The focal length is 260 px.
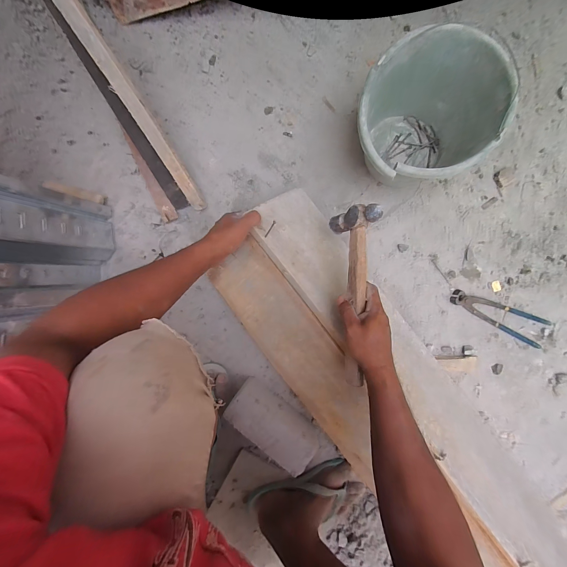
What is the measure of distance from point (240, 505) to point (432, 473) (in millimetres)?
507

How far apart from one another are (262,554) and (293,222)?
760 mm

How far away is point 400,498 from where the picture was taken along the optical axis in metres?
0.312

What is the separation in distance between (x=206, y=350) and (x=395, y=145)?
2.108ft

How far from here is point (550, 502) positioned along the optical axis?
0.568 metres

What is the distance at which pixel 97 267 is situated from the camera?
0.625 m

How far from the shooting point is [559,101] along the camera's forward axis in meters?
0.574

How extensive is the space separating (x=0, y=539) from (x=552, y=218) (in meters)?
0.908

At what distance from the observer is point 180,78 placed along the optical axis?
61.5 centimetres

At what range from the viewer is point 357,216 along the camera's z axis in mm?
425

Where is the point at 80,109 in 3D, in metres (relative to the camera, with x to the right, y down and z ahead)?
(-0.488, -0.417, 0.626)

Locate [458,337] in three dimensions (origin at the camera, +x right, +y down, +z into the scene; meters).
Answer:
(0.402, 0.125, 0.598)

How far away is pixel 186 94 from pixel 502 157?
29.11 inches

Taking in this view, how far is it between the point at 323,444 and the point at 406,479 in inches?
13.31

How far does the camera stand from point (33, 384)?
0.203 meters

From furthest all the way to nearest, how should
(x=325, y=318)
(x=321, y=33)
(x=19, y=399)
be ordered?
1. (x=321, y=33)
2. (x=325, y=318)
3. (x=19, y=399)

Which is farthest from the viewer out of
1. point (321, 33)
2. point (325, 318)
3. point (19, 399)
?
point (321, 33)

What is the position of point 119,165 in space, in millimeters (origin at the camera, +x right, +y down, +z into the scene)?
(-389, -281, 620)

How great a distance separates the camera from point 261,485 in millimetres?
617

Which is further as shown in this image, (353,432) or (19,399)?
(353,432)

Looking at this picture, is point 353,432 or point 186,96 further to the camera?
point 186,96

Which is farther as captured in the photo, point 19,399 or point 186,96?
point 186,96

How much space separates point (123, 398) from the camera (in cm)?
22.0
